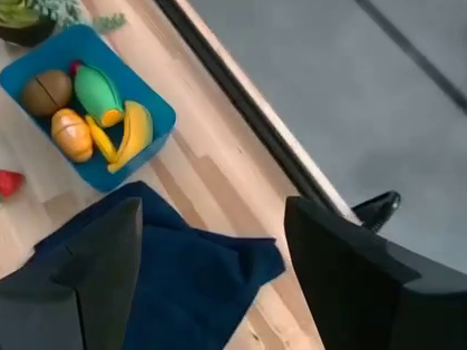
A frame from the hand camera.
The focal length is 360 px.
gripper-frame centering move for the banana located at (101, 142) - Left by 4.4 inches and down by 3.6 inches.
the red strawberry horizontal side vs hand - Left.
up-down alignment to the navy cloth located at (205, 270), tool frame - Down by 8.0 inches.
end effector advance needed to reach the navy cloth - 8.9 inches.
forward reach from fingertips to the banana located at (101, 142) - 12.7 inches.
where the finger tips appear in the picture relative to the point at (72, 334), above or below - Above.
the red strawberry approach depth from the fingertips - 10.5 inches.
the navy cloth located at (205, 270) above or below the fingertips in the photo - Below.
